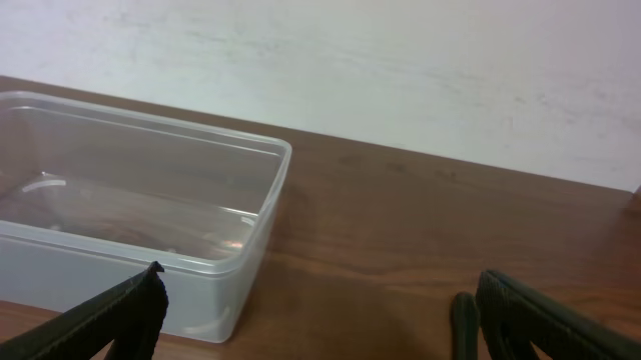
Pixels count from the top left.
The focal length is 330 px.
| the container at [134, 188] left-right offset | left: 22.0 cm |
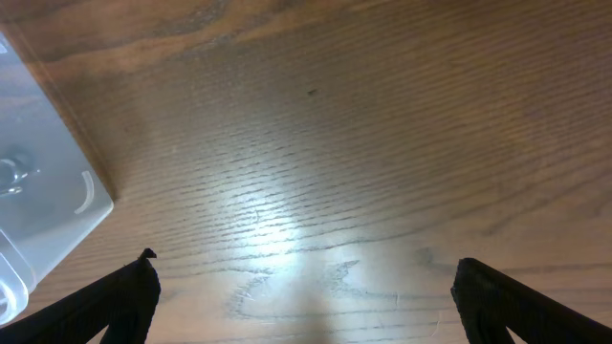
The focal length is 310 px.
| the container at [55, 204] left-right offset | left: 19.7 cm |
